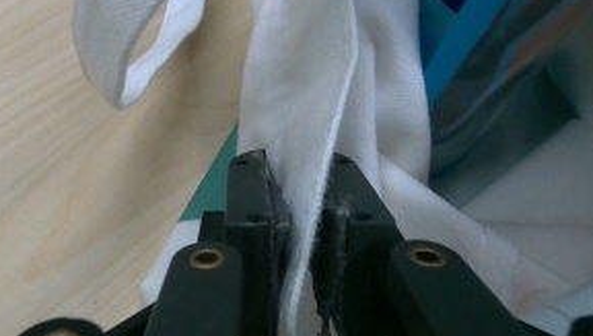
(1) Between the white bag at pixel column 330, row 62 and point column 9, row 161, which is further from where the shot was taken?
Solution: Point column 9, row 161.
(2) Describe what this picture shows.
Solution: A black two-fingered gripper is at a piece of white fabric, with a light wood-look surface on the left and some blue and green items nearby.
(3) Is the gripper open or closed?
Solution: Mostly closed, with fabric between the fingers
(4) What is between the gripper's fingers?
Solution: White fabric
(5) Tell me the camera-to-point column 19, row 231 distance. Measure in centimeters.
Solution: About 14.7 centimetres.
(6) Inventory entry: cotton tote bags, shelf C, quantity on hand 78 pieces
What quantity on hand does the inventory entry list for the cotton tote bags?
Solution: 78 pieces
